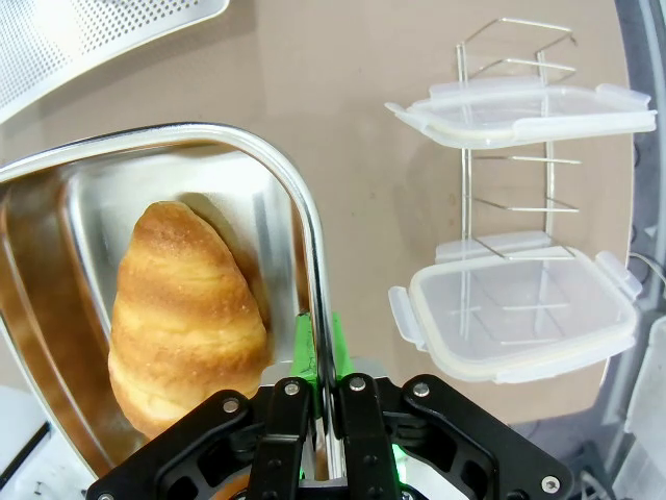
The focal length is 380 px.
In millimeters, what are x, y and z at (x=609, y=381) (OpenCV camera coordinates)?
(1237, 553, 1315)

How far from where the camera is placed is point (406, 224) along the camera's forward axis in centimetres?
36.9

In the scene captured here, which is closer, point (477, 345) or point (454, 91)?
point (477, 345)

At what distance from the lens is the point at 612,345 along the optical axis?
22.2 centimetres

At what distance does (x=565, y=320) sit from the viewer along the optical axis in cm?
26.2

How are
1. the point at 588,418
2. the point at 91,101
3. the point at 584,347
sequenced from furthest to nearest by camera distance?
the point at 588,418 > the point at 91,101 > the point at 584,347

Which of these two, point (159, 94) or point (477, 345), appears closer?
point (477, 345)

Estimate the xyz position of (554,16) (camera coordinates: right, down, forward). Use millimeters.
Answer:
(231, -253, 289)

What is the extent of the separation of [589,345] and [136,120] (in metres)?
0.481

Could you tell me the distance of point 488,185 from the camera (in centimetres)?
34.9

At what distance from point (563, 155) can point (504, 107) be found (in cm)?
8.2

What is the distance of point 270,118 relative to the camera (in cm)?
35.5

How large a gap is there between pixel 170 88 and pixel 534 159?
0.387 meters

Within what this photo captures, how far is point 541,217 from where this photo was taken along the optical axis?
350mm

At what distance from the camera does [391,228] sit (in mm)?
372

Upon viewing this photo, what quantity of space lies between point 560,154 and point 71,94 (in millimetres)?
573

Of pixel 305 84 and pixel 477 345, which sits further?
pixel 305 84

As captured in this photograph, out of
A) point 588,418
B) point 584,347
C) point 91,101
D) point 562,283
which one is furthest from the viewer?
point 588,418

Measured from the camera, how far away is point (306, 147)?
359 millimetres

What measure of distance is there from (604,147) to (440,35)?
209mm

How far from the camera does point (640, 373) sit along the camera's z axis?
1.225 m

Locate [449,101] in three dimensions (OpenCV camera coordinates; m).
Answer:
(0.108, -0.145, 0.322)

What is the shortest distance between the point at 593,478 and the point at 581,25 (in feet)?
5.883
